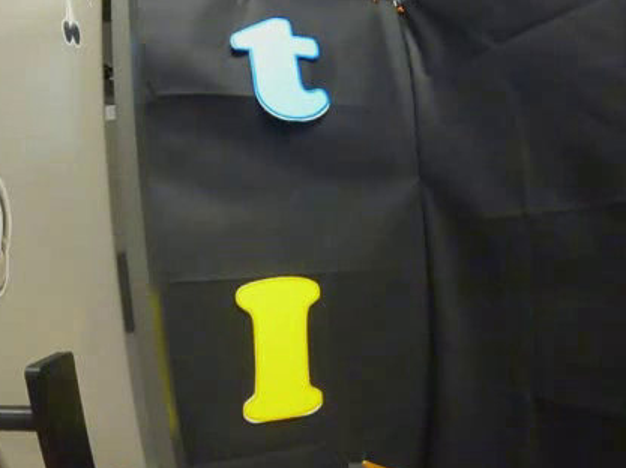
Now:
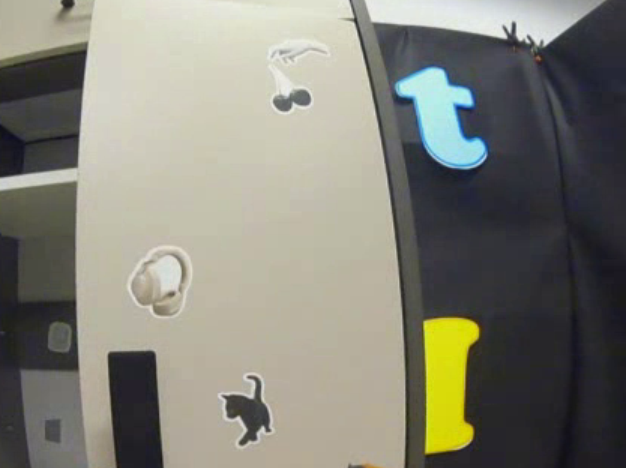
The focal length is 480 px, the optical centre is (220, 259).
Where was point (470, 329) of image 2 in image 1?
[309, 288]
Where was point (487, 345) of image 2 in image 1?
[329, 305]
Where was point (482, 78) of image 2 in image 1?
[334, 29]
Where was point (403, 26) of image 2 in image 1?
out of view
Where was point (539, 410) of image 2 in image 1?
[395, 371]
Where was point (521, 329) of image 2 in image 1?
[369, 288]
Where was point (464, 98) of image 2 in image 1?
[308, 49]
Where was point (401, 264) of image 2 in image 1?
[121, 233]
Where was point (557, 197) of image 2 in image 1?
[410, 150]
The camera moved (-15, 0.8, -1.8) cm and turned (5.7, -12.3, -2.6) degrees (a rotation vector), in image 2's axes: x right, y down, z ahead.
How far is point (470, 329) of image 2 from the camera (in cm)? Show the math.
In image 1: (309, 288)
Lens distortion: too large to triangulate
Depth ≈ 89.5 cm
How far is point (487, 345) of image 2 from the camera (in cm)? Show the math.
In image 1: (329, 305)
Lens distortion: too large to triangulate
Depth ≈ 88.6 cm
